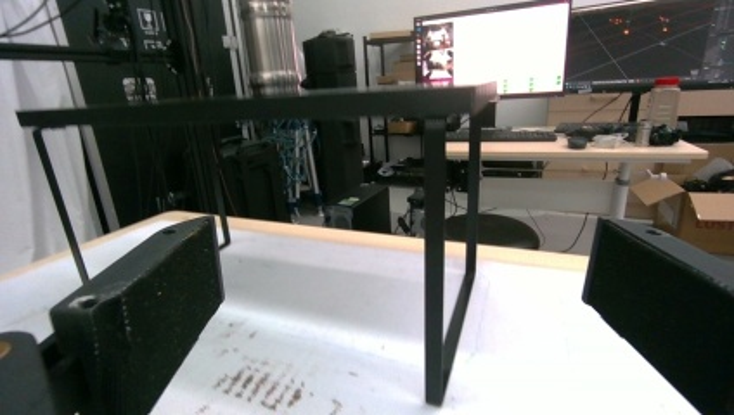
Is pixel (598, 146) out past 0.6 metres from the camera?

Yes.

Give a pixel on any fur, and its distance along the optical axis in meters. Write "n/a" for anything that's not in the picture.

n/a

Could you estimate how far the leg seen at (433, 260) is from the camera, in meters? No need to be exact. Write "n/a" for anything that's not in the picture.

~0.2 metres.

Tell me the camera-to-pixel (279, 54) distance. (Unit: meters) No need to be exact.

~0.3 metres.

